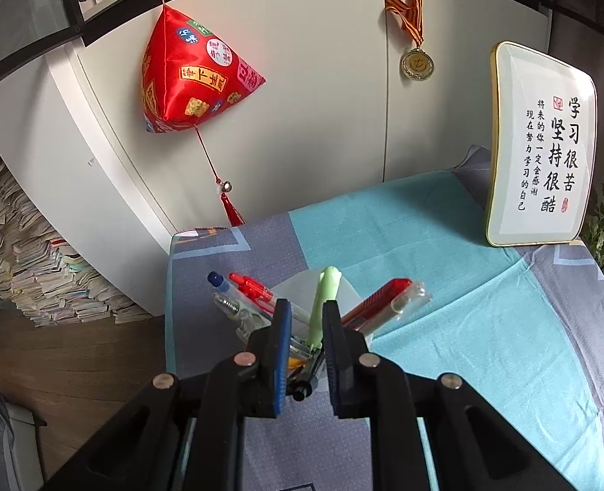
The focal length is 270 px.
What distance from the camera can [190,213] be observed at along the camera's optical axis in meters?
0.569

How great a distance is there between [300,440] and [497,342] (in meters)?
0.210

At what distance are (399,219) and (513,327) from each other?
0.188 m

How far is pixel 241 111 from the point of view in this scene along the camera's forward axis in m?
0.415

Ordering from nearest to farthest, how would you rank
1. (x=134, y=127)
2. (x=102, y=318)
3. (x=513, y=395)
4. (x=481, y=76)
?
(x=513, y=395), (x=134, y=127), (x=481, y=76), (x=102, y=318)

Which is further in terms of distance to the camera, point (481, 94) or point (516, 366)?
point (481, 94)

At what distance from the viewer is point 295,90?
40.6cm

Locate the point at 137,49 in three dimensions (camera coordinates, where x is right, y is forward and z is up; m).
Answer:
(-0.260, 0.270, 0.302)

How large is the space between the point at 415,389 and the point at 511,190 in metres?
0.273

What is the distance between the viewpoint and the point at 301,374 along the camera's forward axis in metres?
0.120

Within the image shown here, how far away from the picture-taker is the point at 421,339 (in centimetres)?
22.4

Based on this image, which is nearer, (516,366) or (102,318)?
(516,366)

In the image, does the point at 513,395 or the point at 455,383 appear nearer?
the point at 455,383

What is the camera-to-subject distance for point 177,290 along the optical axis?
29.5 centimetres

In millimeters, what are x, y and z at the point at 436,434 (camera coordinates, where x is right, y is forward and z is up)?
(37, 54, -54)

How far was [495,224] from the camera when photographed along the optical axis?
24.8 centimetres

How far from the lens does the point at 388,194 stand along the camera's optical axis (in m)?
0.337

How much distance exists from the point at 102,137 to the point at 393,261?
0.512 metres

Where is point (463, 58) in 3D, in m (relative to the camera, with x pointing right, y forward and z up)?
(0.334, 0.376, 0.389)

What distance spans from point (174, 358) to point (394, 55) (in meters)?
0.567

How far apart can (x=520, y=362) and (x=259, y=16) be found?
21.82 inches

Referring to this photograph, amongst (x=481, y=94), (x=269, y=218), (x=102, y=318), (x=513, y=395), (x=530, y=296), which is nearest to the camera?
(x=513, y=395)

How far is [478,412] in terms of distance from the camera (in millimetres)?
51
